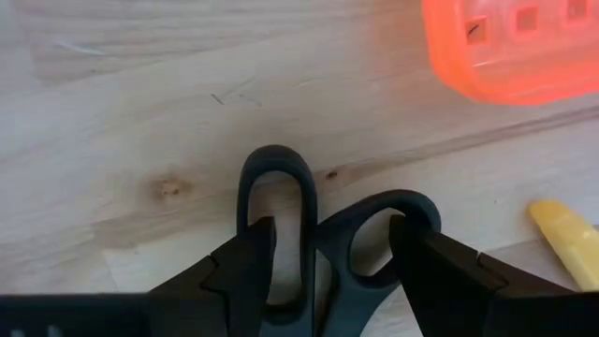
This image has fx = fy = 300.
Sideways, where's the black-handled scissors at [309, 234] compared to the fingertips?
0.8 cm left
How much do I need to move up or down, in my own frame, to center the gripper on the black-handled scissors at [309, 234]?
0.2 cm down
